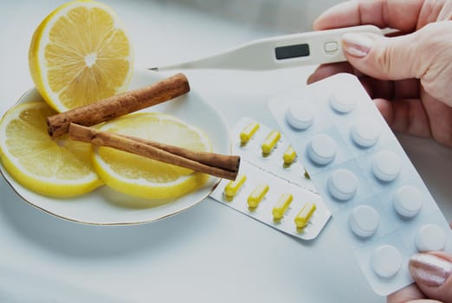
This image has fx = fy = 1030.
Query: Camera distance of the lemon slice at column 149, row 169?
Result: around 48.1 centimeters
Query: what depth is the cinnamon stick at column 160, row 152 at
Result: around 48.0 centimeters
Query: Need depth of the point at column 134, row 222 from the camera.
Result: around 46.3 centimeters
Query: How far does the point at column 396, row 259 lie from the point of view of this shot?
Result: around 45.6 centimeters
